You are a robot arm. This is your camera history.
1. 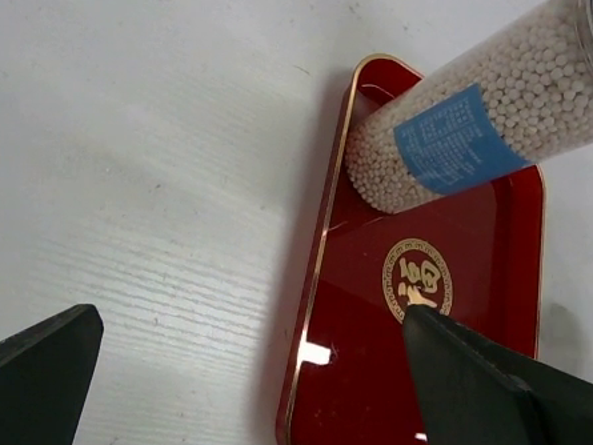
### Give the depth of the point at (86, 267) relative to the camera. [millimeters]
208 millimeters

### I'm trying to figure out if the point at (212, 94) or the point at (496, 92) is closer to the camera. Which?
the point at (496, 92)

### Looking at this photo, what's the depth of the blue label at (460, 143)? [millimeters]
230 millimeters

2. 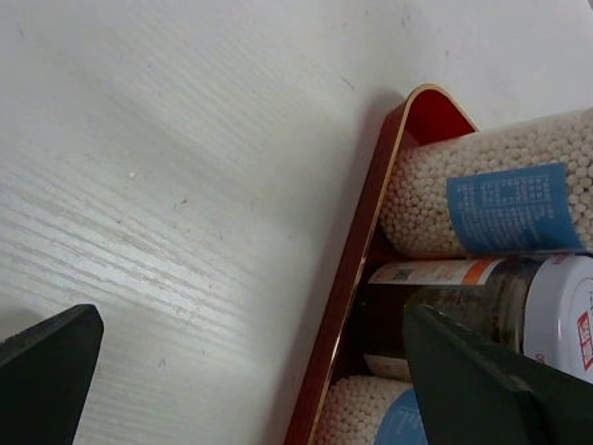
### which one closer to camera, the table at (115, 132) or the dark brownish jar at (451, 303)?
the table

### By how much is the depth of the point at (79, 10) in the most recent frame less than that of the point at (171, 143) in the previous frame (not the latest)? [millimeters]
66 millimeters

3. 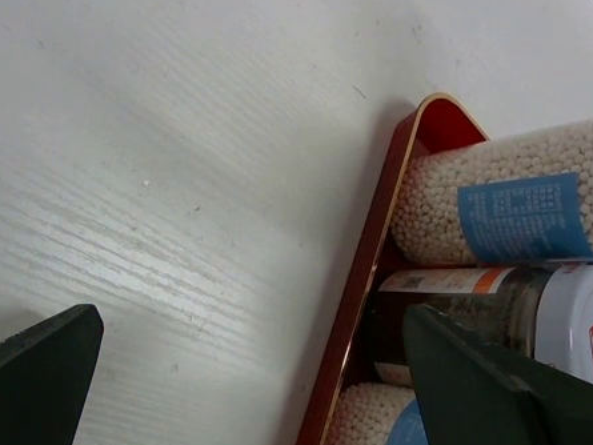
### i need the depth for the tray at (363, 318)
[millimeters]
246 millimeters

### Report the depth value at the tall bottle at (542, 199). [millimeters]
208 millimeters

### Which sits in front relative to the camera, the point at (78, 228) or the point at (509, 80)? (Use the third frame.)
the point at (78, 228)

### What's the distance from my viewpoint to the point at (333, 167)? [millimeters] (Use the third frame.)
253 millimeters

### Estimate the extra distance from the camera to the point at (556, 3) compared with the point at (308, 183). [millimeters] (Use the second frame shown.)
212 millimeters

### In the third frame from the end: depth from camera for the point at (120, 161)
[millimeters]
228 millimeters

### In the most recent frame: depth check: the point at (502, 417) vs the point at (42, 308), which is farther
the point at (42, 308)

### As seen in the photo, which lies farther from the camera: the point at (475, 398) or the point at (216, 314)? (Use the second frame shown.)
the point at (216, 314)

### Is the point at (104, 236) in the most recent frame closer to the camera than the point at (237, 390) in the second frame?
yes

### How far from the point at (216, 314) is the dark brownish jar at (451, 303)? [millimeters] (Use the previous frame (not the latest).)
94 millimeters

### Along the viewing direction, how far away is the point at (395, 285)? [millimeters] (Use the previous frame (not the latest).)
234 millimeters

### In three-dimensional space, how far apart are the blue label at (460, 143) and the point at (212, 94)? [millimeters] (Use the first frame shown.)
121 millimeters

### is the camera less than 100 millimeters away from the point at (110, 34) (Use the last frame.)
no

